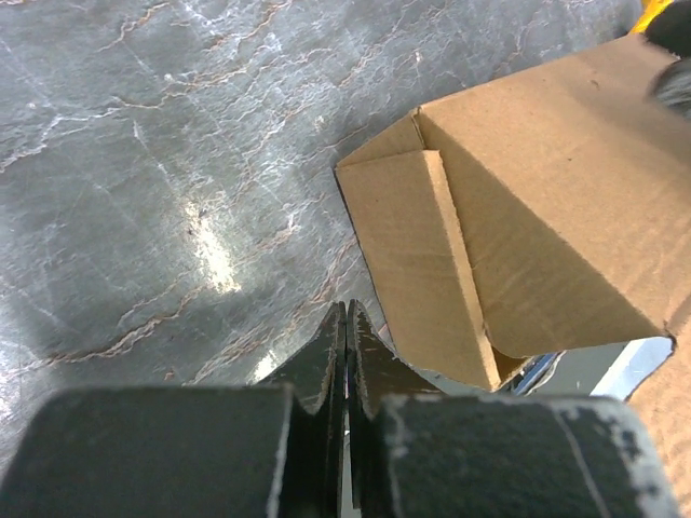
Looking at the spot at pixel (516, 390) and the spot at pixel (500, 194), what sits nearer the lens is the spot at pixel (500, 194).
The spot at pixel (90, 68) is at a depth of 11.9 cm.
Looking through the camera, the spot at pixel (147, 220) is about 12.9 cm away.
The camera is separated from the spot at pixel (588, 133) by 14.1 cm.
